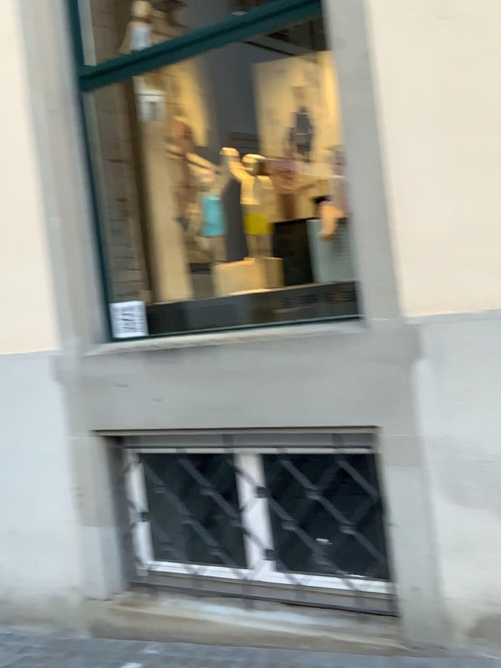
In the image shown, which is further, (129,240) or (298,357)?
(129,240)

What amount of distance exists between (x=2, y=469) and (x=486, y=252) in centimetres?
287

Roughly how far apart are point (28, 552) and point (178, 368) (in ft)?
4.87

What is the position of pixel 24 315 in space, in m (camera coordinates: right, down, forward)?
(-1.20, -0.10, 4.20)

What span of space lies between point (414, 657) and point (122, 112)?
10.2ft

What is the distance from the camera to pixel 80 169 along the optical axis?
3922 millimetres

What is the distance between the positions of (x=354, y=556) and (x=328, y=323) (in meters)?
1.13

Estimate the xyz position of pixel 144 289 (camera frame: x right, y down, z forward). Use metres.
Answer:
(-0.60, -0.25, 4.51)

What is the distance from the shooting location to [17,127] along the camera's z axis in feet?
13.5

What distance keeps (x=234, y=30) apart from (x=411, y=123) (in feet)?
3.51

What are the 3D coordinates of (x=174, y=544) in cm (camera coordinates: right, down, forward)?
(-38, 104, 404)

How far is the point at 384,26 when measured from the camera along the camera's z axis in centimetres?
300

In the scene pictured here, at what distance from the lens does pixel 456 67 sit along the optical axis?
2883mm

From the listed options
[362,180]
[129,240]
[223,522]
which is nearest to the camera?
[362,180]

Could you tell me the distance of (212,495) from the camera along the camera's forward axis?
4.09m

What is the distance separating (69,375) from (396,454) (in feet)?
5.72

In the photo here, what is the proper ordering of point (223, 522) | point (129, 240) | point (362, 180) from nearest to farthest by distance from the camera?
point (362, 180), point (223, 522), point (129, 240)

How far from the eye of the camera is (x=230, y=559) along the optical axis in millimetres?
3801

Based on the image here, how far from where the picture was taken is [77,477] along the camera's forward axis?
13.4ft

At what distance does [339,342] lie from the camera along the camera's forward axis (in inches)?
128

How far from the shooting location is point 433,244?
3.00 metres

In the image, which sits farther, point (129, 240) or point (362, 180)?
point (129, 240)
